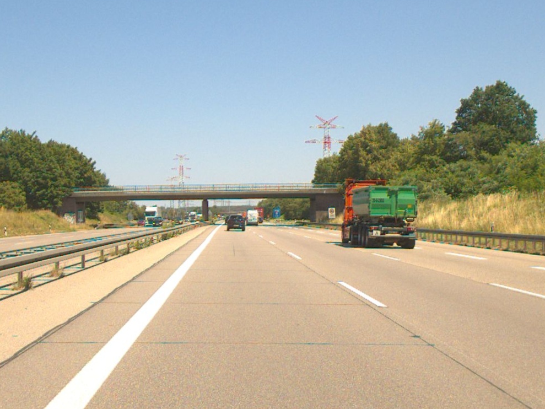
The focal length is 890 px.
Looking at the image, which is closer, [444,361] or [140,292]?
[444,361]

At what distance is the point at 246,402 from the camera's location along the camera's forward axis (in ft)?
24.0

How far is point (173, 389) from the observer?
307 inches

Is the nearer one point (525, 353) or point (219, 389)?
point (219, 389)

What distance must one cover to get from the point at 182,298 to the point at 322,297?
2.66m

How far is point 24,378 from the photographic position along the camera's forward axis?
8.24m

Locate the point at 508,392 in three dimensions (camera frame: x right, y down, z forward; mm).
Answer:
(2090, 1587, 7907)

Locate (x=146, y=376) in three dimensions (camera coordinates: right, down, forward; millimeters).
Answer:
(-1218, 1580, 8565)

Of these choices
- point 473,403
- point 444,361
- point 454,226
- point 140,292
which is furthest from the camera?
point 454,226

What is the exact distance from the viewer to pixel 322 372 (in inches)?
342

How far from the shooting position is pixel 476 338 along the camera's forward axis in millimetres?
11518

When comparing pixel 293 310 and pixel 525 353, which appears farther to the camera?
pixel 293 310

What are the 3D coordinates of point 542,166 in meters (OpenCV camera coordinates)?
(22.75, -3.09, 75.67)

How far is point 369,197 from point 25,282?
30.6 m

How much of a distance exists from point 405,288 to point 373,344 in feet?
29.0

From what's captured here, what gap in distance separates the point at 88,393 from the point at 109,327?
4.58 metres

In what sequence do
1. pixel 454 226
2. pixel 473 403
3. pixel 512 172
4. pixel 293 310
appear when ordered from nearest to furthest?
1. pixel 473 403
2. pixel 293 310
3. pixel 454 226
4. pixel 512 172

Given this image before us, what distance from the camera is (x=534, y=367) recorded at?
367 inches

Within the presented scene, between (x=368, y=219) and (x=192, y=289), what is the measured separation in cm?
3195

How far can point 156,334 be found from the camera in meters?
11.4

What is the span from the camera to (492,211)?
2305 inches

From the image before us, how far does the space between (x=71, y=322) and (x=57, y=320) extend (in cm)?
31

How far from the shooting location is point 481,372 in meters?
8.95
